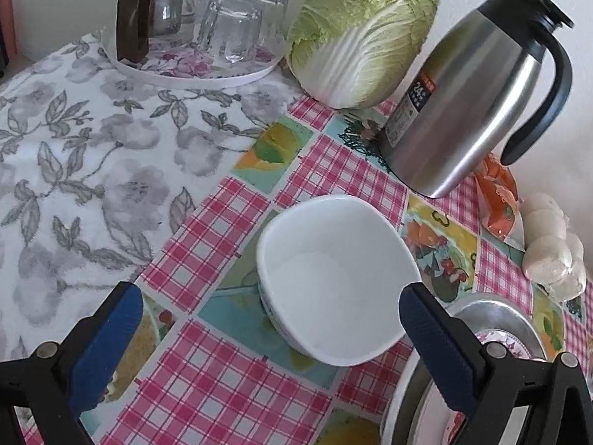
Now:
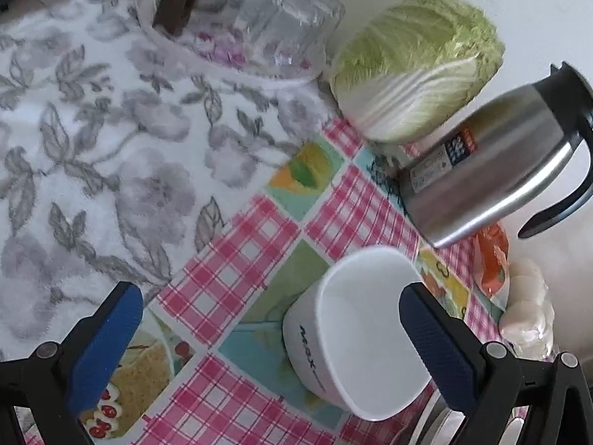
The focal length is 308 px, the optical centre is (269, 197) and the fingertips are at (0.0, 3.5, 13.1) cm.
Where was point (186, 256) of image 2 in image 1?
[164, 238]
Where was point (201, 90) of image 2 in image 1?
[168, 102]
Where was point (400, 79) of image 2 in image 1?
[340, 43]
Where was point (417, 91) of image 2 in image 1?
[360, 49]
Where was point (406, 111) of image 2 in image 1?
[357, 71]
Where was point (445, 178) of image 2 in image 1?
[417, 126]
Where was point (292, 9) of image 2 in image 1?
[230, 10]
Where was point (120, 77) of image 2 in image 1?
[97, 108]
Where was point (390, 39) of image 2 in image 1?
[321, 10]
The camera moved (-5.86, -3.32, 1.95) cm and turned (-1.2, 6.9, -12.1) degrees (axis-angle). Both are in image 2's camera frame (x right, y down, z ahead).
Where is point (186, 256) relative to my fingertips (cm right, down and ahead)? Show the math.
Match in image 1: (164, 238)
Lens distortion: small
Without the rotation = (164, 238) rotated by (1.2, -6.9, 12.1) degrees = (115, 205)
Disparity in x = 115 − 186 = -71 px
Pixels from centre = 115 − 269 = -154 px
Depth = (focal length × move right − pixels from centre × move ahead) / disparity = (308 × (-5.86) − (-154) × 1.95) / (-71) = (-1804.88 − (-300.3)) / (-71) = -1504.58 / (-71) = 21.2 cm
Right of the camera ≈ -5.9 cm
Down from the camera ≈ 4.2 cm
Offset = (right, down, depth) − fingertips = (-5.9, 4.2, 21.2) − (0.0, 3.5, 13.1) = (-5.9, 0.7, 8.1) cm
Between the fingers? no
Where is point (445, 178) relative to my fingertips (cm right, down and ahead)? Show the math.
Match in image 1: (417, 126)
Lens distortion: too large to triangulate
Depth by eye ≈ 30.4 cm
Right of the camera ≈ 19.8 cm
Down from the camera ≈ -2.1 cm
Offset = (right, down, depth) − fingertips = (19.8, -2.1, 30.4) − (0.0, 3.5, 13.1) = (19.8, -5.6, 17.3) cm
Between the fingers? no
